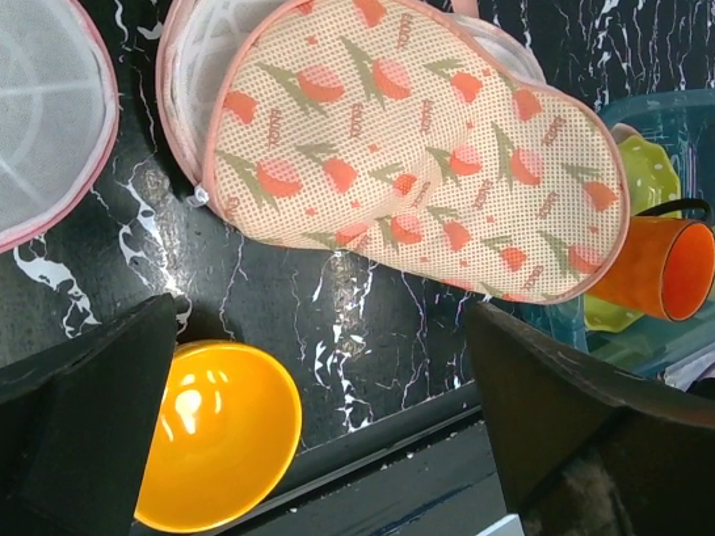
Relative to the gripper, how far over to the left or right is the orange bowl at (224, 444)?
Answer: Centering the tool tip on the orange bowl at (224, 444) calls for a sideways translation of 2.6 in to the left.
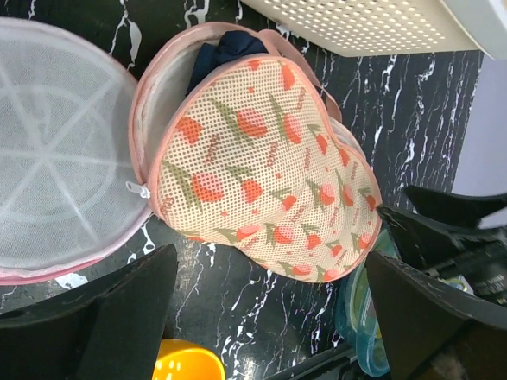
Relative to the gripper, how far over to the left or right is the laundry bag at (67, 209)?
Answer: Centering the tool tip on the laundry bag at (67, 209) calls for a sideways translation of 5.8 in to the left.
